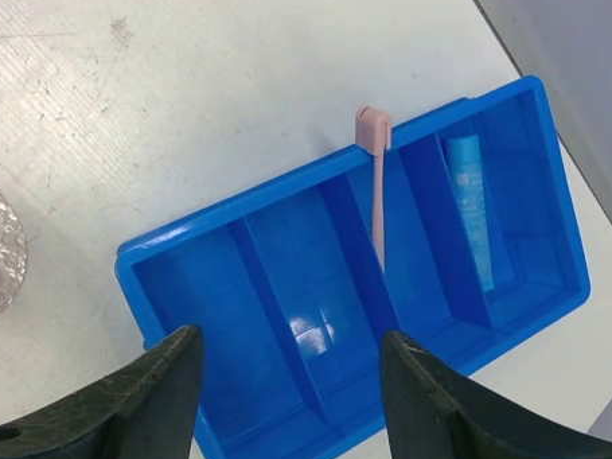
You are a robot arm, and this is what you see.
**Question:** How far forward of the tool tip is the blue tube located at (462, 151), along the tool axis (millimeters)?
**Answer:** 289

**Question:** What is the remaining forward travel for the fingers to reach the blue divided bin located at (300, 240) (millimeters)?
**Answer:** 223

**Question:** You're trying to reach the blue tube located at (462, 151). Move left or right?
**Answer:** right

